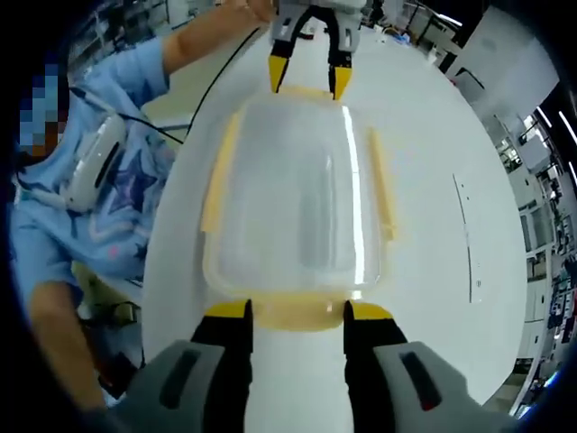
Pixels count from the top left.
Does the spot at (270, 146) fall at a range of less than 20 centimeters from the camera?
no

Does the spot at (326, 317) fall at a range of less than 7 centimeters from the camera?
no

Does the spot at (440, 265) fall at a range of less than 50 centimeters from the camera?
yes

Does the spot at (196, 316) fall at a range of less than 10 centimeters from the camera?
no

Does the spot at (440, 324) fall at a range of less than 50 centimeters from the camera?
yes

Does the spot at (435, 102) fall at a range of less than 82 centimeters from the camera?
yes

